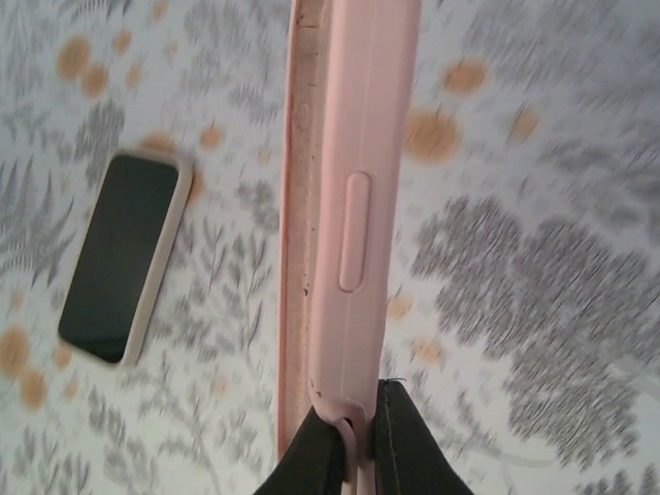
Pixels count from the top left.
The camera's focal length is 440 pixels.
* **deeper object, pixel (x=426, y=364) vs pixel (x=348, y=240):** pixel (x=426, y=364)
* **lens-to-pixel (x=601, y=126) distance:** 21.3 centimetres
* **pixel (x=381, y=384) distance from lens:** 8.8 centimetres
